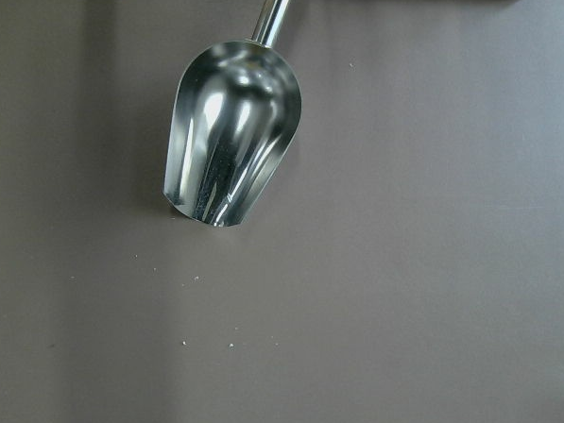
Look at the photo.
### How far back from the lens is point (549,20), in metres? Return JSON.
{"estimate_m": 0.397}

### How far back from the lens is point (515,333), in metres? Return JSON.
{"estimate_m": 0.387}

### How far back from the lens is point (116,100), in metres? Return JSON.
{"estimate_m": 0.369}

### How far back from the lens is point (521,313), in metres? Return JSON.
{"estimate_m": 0.388}

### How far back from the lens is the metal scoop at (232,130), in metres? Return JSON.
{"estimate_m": 0.350}

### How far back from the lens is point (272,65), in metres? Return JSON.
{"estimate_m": 0.337}

